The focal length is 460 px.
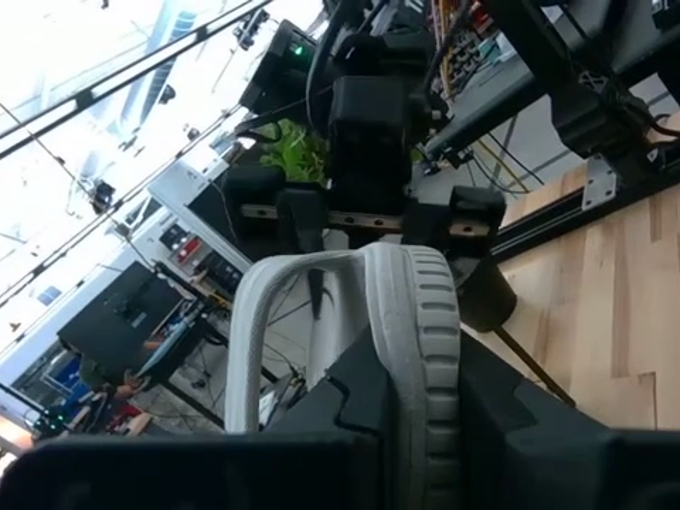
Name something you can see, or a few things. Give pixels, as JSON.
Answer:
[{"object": "strap", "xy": [257, 333]}]

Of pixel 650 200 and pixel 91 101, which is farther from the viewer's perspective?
pixel 91 101

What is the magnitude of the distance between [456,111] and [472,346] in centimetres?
115.3

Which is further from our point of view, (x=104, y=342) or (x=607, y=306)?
(x=104, y=342)

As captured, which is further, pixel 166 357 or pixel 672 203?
pixel 166 357

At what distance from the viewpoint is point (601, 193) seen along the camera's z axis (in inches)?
25.02

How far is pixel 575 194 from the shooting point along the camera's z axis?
70.3 centimetres

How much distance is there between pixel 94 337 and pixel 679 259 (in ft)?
10.243

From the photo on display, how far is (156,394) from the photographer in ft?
10.412

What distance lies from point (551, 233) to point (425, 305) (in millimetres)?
681

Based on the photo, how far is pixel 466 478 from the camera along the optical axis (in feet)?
0.251

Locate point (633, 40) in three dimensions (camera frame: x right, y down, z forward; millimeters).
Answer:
(532, -389, 797)

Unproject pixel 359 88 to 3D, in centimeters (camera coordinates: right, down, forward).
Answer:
(1.2, -10.1, 28.0)

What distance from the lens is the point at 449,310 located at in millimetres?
93

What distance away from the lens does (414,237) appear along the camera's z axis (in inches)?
11.28

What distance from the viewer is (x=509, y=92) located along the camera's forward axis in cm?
93.6

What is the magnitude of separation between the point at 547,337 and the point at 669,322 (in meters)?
0.146

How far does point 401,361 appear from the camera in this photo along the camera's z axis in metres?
0.085
